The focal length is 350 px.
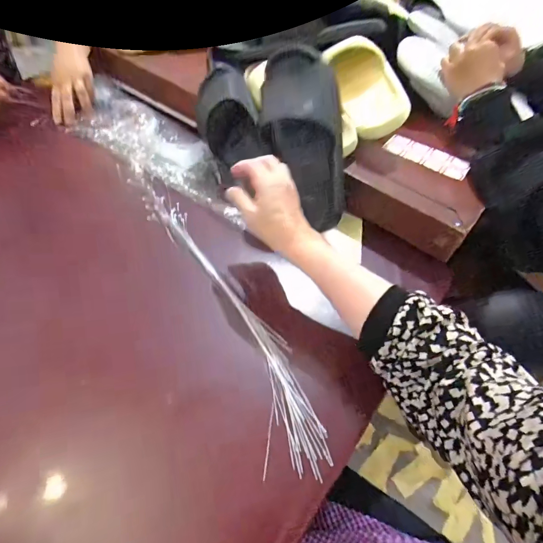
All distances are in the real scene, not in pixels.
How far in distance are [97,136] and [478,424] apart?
72.9 cm

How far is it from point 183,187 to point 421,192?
38.0 cm

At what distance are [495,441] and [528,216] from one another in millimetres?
682

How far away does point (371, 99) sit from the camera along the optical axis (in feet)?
1.834

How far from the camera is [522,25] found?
119.6 centimetres

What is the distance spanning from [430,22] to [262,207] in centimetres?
61.5

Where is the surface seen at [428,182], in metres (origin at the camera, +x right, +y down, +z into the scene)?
(0.240, -0.135, 0.532)

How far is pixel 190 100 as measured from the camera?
26.61 inches

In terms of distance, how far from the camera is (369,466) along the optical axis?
108.0 centimetres

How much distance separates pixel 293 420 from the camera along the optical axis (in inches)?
14.94

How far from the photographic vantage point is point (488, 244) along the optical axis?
83.5cm

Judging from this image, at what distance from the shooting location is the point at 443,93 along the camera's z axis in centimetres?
58.8

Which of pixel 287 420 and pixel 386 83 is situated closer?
pixel 287 420

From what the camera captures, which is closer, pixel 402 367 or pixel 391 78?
pixel 402 367

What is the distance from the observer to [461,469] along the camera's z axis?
291 mm

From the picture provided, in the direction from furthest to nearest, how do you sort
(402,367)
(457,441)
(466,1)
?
(466,1) → (402,367) → (457,441)

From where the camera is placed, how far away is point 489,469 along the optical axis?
0.240 meters

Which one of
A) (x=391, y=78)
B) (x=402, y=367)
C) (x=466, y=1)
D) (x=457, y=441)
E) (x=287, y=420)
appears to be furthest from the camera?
(x=466, y=1)

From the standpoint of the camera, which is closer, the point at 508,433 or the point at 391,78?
the point at 508,433

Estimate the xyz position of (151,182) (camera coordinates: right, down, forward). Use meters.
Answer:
(-0.207, -0.152, 0.599)

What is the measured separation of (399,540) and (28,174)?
35.19 inches

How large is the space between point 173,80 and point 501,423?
0.736 metres

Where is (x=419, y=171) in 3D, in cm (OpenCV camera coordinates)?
(23.3, -15.8, 54.7)
